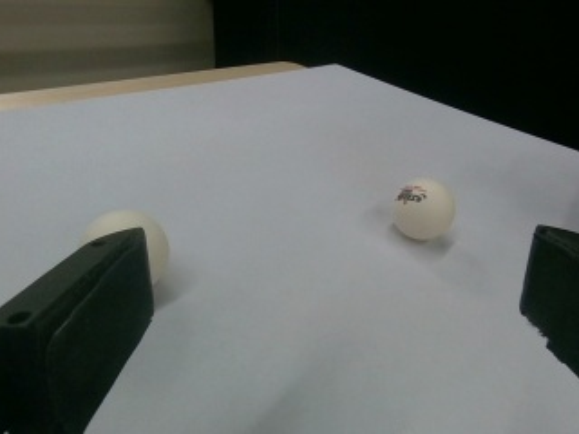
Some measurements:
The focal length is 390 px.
### Please determine how far apart the spot at pixel (265, 331) and the spot at pixel (187, 402) are. (in centimeters)
4.6 centimetres

### What's the camera depth reading for the spot at pixel (265, 254) (centimeters)?
23.0 centimetres

### please estimate depth for the spot at pixel (339, 281)
(in centimeters)
21.9 centimetres

### Tell me the distance from the camera to the spot at pixel (265, 331). (in centimeters)
18.5 centimetres

### Depth to the spot at pixel (512, 382), please. (in centimeters)
17.7 centimetres

### how far apart the spot at pixel (512, 382) and the spot at pixel (339, 281)
(in centimeters)
9.5 centimetres

